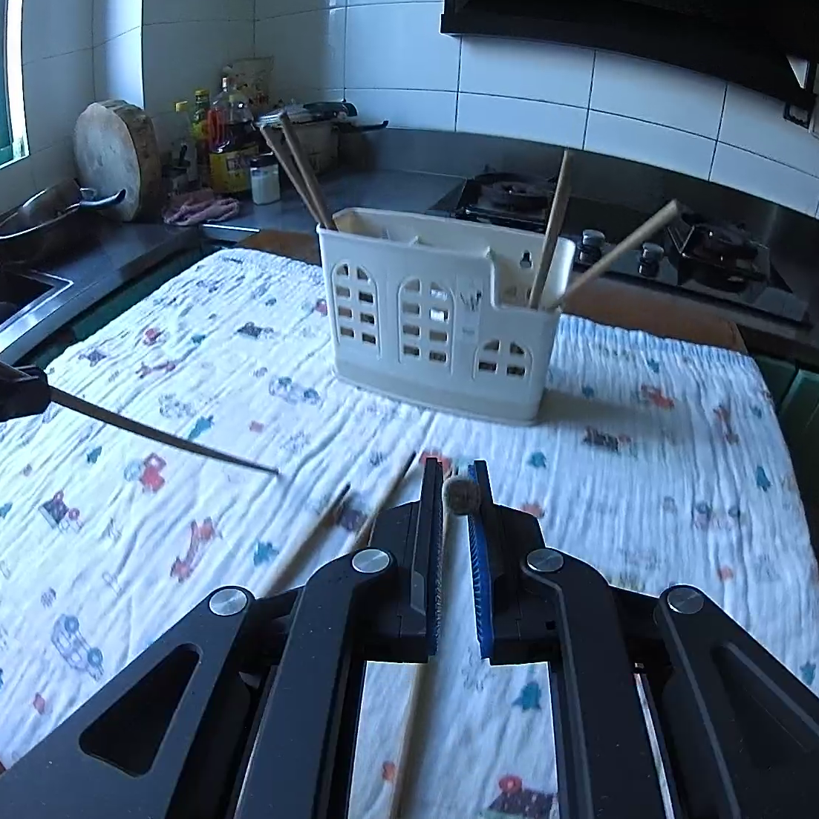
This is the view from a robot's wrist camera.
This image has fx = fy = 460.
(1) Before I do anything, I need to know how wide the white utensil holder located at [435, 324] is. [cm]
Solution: 18.3
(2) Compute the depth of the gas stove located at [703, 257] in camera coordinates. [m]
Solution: 0.760
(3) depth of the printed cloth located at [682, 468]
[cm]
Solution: 33.8
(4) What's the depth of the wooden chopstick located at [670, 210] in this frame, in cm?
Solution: 22.9
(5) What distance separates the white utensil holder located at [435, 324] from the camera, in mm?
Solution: 342
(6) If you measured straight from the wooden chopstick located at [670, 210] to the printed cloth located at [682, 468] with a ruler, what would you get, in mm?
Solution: 218
